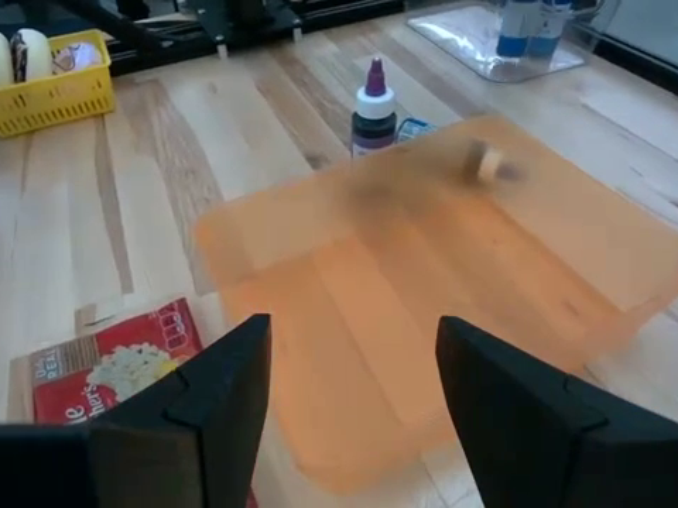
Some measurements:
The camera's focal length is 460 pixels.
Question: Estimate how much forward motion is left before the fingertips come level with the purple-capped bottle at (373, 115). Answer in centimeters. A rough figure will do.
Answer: 26 centimeters

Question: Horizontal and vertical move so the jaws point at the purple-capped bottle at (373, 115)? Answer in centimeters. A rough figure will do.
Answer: 3 centimeters to the right; 4 centimeters up

